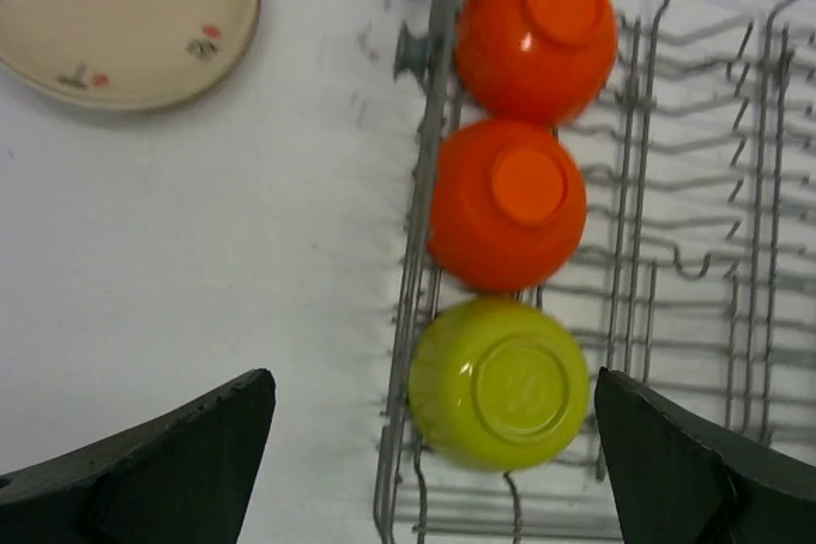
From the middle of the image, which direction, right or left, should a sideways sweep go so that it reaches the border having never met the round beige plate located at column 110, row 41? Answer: right
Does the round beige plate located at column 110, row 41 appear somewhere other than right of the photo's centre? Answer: yes
